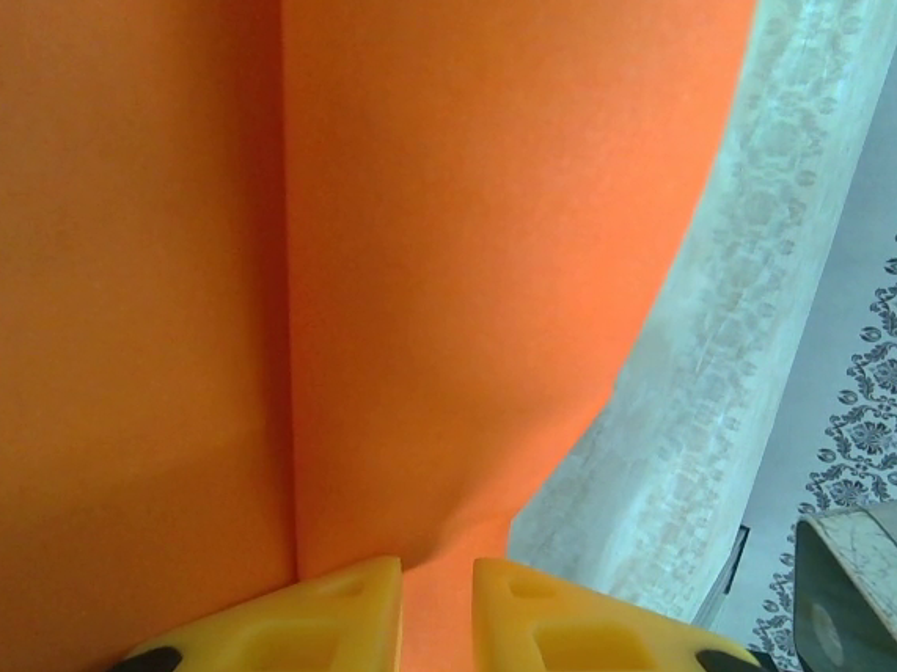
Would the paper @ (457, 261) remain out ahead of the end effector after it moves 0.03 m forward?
Nope
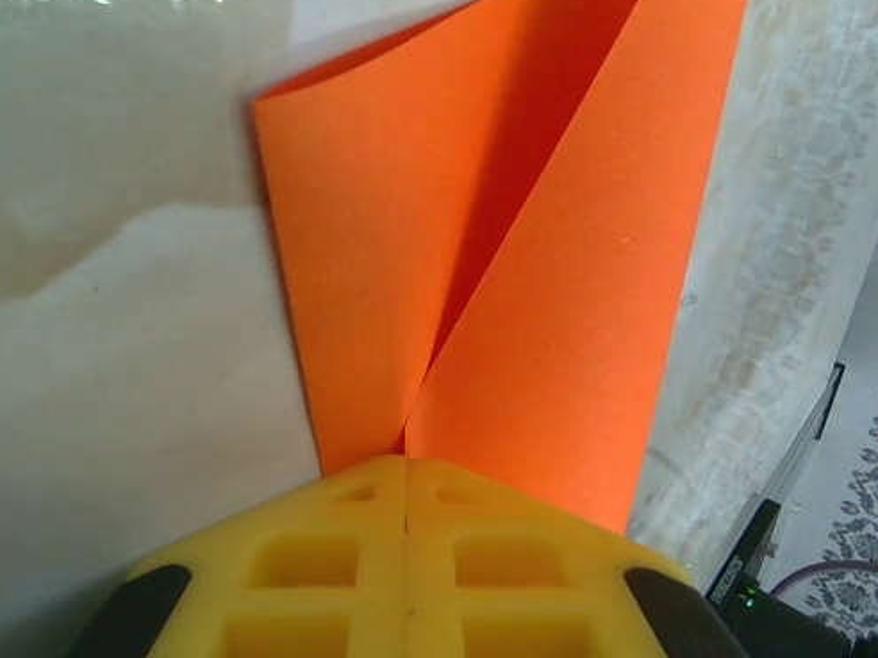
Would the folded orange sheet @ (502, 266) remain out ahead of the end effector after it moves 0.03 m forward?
Nope
